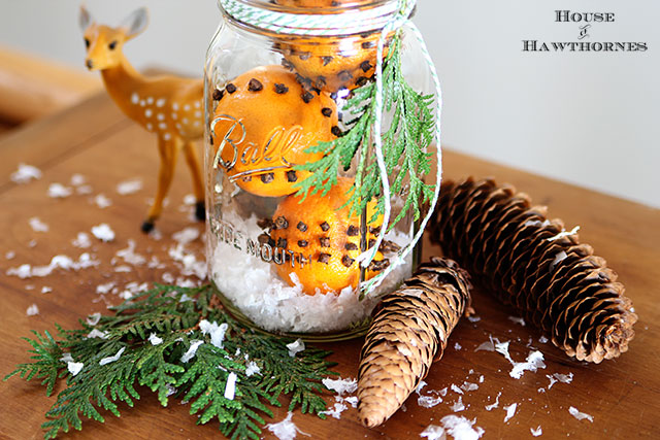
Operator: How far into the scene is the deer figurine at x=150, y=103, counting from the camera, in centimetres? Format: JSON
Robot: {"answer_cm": 56.3}
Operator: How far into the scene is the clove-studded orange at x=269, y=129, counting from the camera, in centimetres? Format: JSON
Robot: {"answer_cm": 46.9}
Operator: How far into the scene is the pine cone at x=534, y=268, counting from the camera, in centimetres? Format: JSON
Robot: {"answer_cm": 50.4}
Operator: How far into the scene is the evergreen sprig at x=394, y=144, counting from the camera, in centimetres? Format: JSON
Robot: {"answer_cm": 47.5}
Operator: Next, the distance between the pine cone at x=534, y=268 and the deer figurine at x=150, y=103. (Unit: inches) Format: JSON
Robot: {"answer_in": 8.2}
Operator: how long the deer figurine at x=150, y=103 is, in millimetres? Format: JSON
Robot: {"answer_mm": 123}
